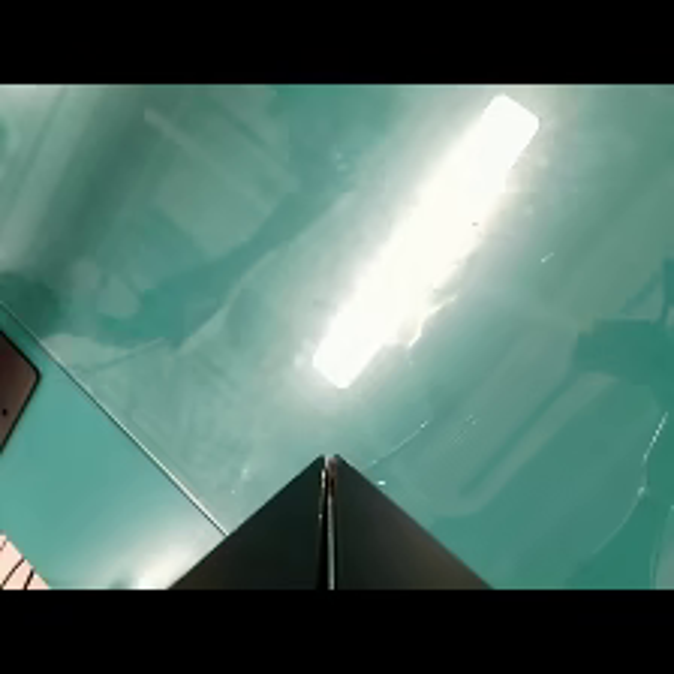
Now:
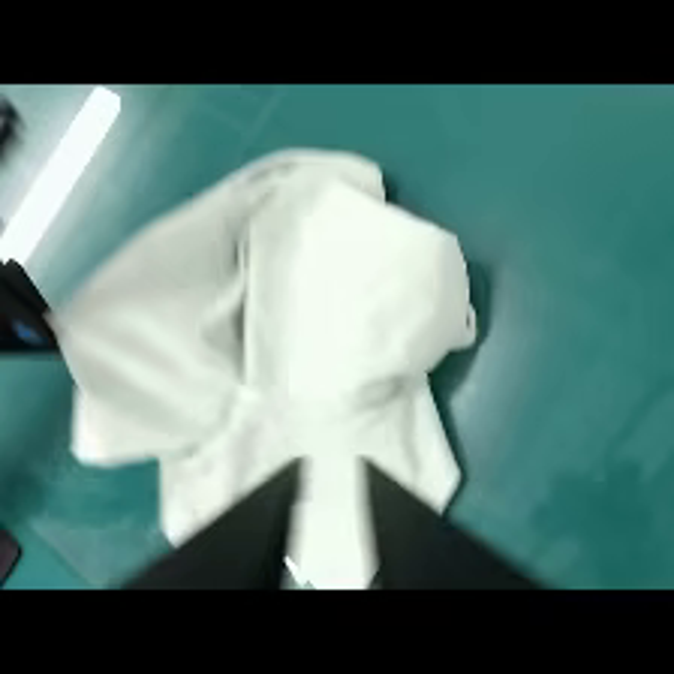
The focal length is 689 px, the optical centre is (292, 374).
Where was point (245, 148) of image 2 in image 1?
out of view
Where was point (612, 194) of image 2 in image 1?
out of view
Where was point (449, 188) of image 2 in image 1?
out of view
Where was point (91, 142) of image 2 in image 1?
out of view
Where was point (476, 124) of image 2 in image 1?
out of view
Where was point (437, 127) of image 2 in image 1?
out of view
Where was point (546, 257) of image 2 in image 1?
out of view
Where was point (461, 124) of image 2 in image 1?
out of view
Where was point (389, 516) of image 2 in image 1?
on the gripper
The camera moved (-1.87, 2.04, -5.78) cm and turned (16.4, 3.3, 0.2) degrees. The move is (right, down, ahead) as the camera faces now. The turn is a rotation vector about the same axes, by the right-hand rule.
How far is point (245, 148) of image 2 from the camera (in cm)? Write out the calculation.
Same point in image 1: out of view, so can't triangulate
Depth by eye ≈ 61.2 cm
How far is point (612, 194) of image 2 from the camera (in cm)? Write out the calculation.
Same point in image 1: out of view, so can't triangulate
Depth by eye ≈ 48.0 cm
